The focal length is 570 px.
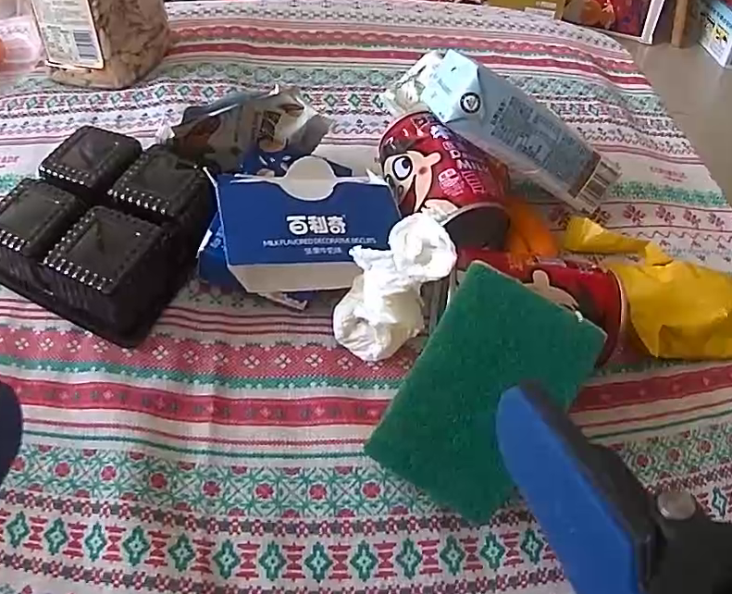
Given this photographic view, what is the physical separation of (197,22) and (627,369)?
0.43 metres

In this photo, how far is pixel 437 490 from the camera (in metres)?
0.21

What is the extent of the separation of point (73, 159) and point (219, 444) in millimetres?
177

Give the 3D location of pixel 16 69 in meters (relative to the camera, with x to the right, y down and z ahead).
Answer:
(-0.293, -0.191, 0.389)

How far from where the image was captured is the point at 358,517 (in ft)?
0.72

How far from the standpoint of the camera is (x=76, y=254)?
23.8cm

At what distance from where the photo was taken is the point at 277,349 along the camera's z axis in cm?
26.6

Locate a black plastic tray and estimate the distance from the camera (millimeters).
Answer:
(97, 228), 249 millimeters

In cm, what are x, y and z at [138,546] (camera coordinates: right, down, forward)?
(-8.4, 10.1, 19.5)

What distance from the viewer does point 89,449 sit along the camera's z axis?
216mm

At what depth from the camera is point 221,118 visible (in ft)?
0.96

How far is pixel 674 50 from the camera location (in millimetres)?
1252

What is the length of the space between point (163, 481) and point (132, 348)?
0.07m

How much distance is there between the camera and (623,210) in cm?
35.0

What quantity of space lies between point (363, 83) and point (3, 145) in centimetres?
27.1

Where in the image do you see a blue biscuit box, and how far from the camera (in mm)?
[299, 236], 251 mm

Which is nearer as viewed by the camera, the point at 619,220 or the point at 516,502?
the point at 516,502

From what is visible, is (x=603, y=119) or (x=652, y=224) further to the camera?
(x=603, y=119)

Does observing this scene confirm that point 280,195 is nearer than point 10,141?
Yes

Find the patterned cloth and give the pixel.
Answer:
(191, 533)
